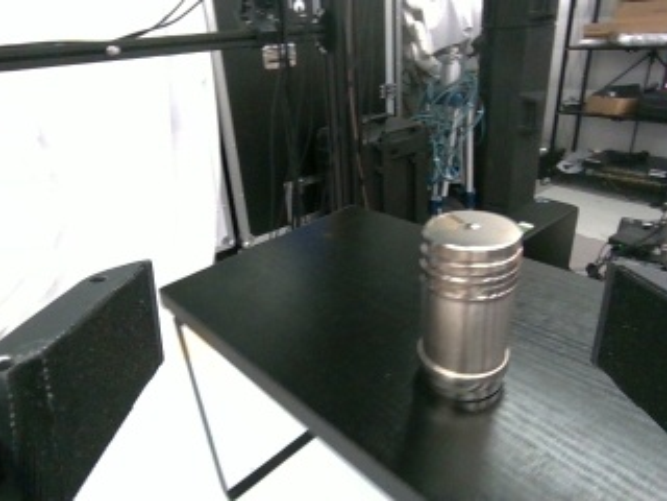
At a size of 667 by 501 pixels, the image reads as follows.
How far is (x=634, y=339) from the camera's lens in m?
0.08

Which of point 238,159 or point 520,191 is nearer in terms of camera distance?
point 238,159

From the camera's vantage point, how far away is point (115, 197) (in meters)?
1.63

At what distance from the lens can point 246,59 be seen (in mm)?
1847

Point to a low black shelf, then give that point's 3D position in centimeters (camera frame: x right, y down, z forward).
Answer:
[330, 303], at (-0.2, 3.4, 28.8)

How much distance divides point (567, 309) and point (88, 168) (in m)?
1.65

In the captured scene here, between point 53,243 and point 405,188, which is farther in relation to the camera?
point 405,188

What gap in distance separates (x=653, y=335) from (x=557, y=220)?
1.75 meters

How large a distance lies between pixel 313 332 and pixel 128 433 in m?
0.34

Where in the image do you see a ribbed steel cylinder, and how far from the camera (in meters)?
(467,307), 0.186 meters

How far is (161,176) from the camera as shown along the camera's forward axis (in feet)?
5.58

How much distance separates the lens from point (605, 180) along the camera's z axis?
2.70 metres

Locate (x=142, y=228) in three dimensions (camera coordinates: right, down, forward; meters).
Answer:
(-0.721, -0.083, 1.705)

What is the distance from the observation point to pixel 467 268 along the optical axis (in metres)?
0.18

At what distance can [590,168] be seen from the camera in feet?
9.01

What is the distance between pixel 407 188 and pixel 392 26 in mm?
920

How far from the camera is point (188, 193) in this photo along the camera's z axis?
1765 mm

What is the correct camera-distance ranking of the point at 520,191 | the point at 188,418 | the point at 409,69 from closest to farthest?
the point at 188,418
the point at 520,191
the point at 409,69

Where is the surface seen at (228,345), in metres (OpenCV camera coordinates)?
(-0.060, 0.054, 0.259)
